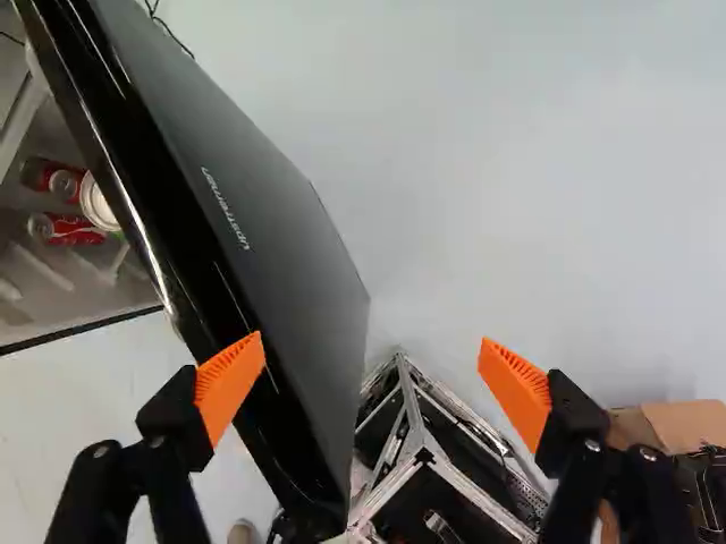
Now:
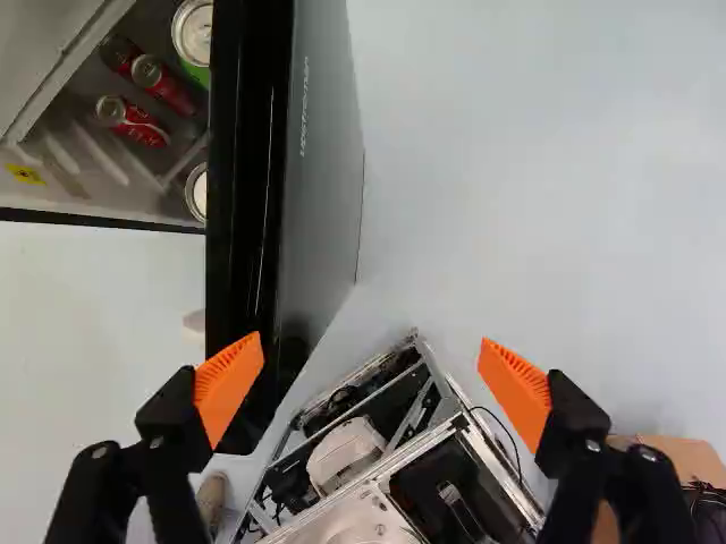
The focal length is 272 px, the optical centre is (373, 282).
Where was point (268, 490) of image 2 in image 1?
[278, 537]
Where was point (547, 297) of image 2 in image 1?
[523, 287]
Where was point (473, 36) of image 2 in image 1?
[392, 50]
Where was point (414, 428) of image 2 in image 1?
[390, 465]
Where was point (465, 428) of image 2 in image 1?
[431, 461]
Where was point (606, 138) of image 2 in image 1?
[547, 118]
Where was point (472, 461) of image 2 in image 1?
[451, 487]
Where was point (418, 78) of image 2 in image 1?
[348, 104]
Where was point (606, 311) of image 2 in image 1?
[586, 287]
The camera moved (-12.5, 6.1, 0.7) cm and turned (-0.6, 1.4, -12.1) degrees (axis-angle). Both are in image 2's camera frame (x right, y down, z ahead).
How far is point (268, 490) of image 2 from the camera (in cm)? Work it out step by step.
Match in image 1: (278, 537)
Lens distortion: small
Without the rotation = (278, 537) rotated by (0.6, -1.4, 12.1) degrees = (220, 508)
Shift in x = 220 - 268 = -48 px
Pixels from centre = 220 - 373 = -153 px
Depth = (focal length * move right - pixels from centre * move ahead) / shift = (272 * (-12.5) - (-153) * 0.7) / (-48) = (-3400 - (-107.1)) / (-48) = -3292.9 / (-48) = 68.6 cm
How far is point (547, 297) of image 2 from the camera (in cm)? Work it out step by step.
Match in image 1: (523, 287)
Lens distortion: small
Without the rotation = (523, 287) rotated by (0.6, -1.4, 12.1) degrees = (510, 314)
Shift in x = 510 - 547 = -37 px
Pixels from centre = 510 - 373 = 137 px
Depth = (focal length * move right - pixels from centre * move ahead) / shift = (272 * (-12.5) - 137 * 0.7) / (-37) = (-3400 - 95.9) / (-37) = -3495.9 / (-37) = 94.5 cm
